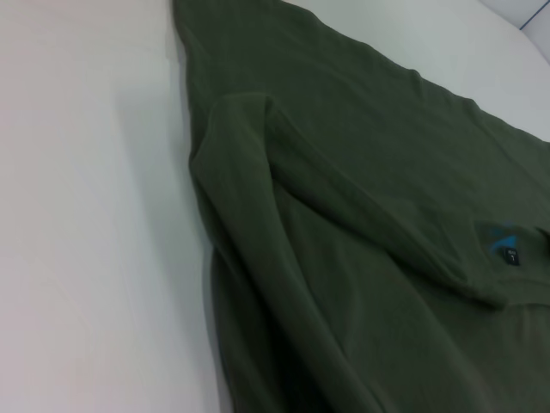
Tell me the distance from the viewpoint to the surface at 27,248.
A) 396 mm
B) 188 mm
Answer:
B)
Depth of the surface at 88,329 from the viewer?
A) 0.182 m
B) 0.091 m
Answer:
A)
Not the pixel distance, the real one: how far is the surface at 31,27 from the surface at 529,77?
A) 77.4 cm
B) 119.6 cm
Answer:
A)
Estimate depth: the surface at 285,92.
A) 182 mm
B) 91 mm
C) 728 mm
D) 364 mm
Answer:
D)
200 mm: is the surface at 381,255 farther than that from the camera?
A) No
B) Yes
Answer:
B)
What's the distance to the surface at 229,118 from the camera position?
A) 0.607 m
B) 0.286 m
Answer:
B)
